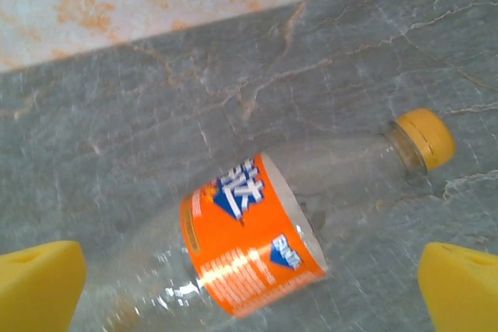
If this photo were mirrored left to right, would the yellow cap at (426,136) end up on the right half? Return JSON.
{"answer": "no"}
If a tool sweeps the orange-labelled plastic bottle at (255,237) rightward in the camera image, does the orange-labelled plastic bottle at (255,237) get closer to the yellow cap at (426,136)? Return JSON.
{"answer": "yes"}
